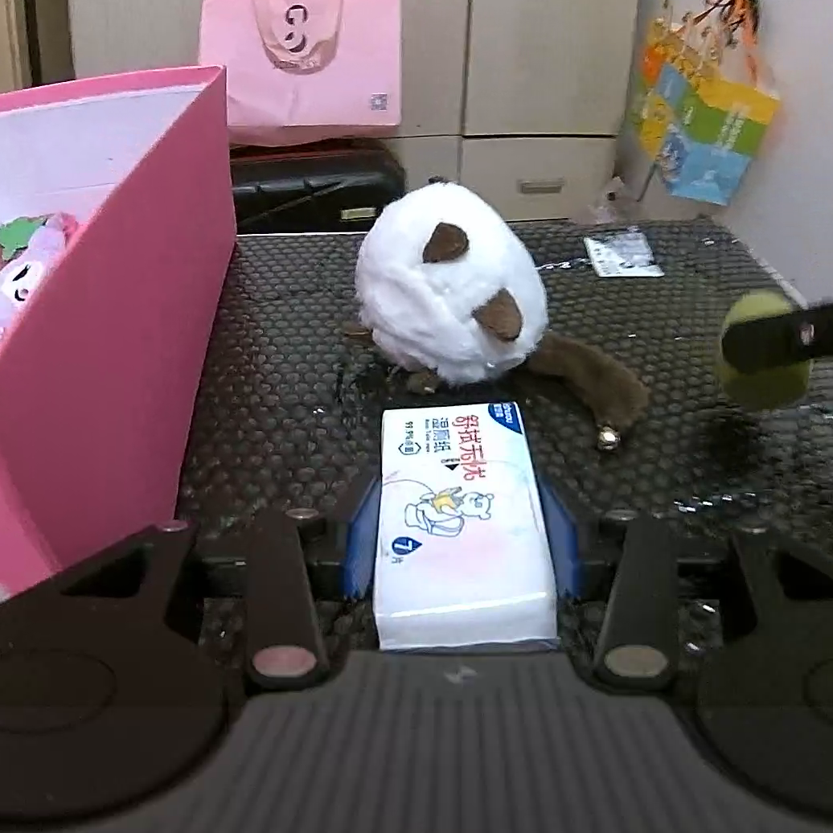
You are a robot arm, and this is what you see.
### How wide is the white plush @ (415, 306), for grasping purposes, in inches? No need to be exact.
Maybe 3 inches.

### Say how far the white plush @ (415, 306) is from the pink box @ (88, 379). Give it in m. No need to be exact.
0.13 metres

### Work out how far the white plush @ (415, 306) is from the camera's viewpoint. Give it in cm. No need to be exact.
About 22 centimetres.

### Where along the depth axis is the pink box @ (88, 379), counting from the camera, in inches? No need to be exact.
Estimated at 5 inches.

